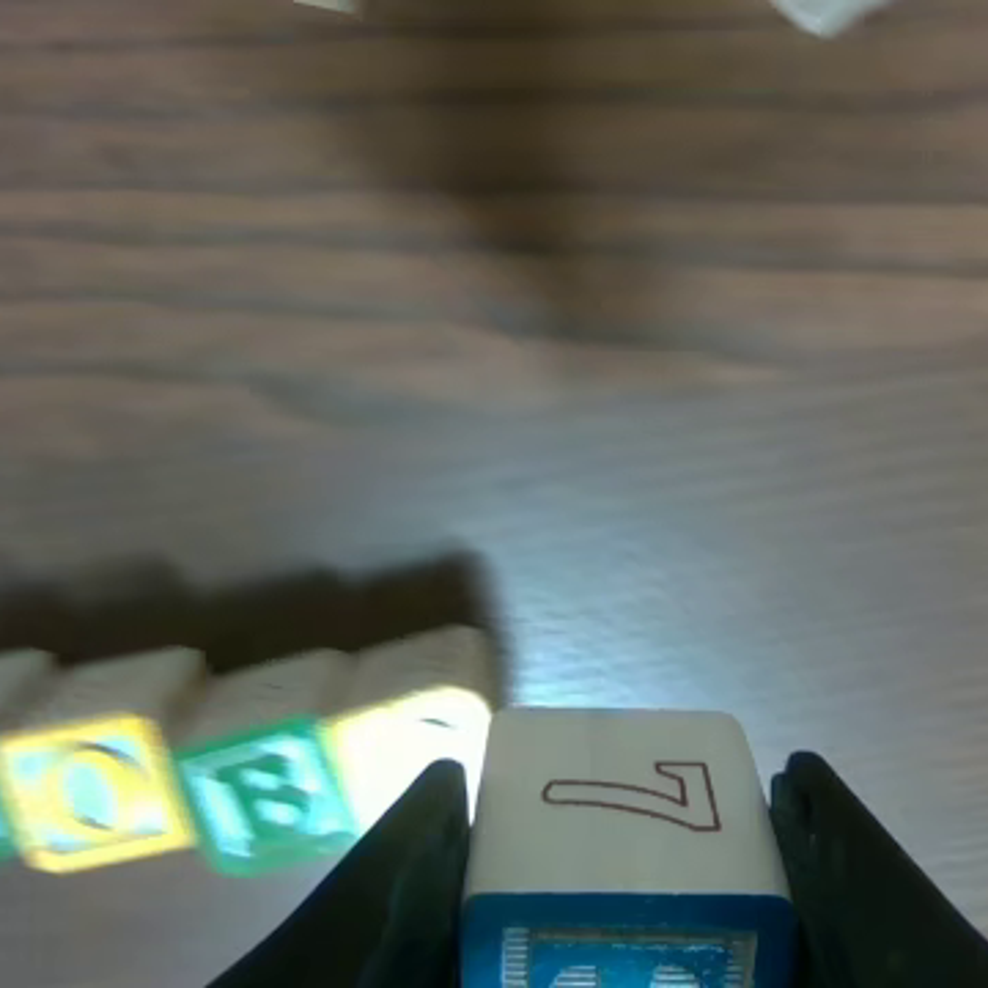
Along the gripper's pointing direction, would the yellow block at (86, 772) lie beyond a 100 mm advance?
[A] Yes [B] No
B
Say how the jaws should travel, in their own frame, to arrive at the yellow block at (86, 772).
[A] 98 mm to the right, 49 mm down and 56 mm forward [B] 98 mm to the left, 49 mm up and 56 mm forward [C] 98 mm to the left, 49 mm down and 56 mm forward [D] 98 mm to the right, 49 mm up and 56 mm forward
C
